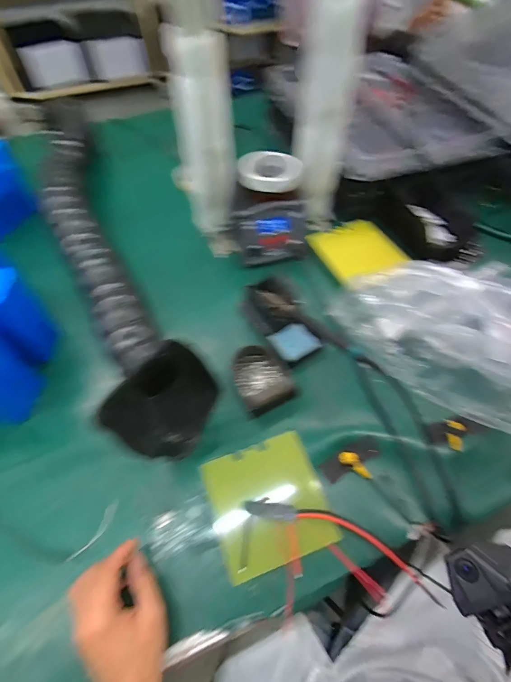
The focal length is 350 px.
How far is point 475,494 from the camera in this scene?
439 mm

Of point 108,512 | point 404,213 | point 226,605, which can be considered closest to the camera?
point 226,605

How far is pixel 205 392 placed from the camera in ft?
1.595

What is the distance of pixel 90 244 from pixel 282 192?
0.340m

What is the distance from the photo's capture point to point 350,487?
0.458 metres

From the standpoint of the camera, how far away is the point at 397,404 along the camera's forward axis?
0.522 metres

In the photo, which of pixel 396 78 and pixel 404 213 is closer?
pixel 404 213

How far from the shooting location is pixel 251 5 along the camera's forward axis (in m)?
1.966

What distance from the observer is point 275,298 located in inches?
21.89

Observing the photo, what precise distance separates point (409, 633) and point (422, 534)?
0.175 meters

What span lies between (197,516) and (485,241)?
79.8 cm

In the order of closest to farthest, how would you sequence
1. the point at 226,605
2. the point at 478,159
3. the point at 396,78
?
the point at 226,605 < the point at 478,159 < the point at 396,78

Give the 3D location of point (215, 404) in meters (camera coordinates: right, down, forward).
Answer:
(-0.057, 0.089, 0.493)

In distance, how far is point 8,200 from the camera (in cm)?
72.6

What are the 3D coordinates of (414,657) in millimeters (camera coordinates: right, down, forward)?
(204, 407, 448)

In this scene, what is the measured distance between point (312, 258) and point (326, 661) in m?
0.612

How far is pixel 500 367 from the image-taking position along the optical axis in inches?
19.37

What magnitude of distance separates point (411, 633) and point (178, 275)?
874 mm

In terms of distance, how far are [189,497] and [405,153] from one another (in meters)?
0.789

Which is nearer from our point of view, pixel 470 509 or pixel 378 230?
pixel 470 509

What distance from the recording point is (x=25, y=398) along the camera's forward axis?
54.5 cm

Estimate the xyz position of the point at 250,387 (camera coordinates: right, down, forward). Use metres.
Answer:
(-0.008, 0.071, 0.530)
